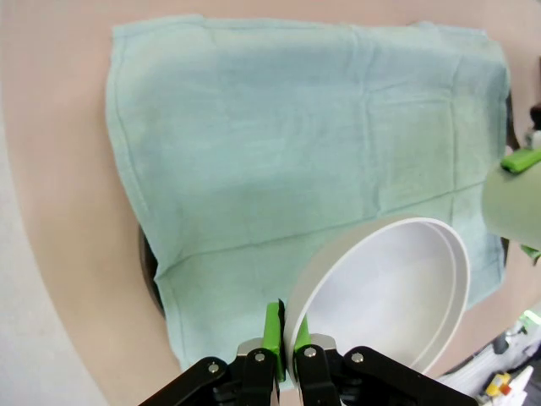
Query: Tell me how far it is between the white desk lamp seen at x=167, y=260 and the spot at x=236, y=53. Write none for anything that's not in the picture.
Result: none
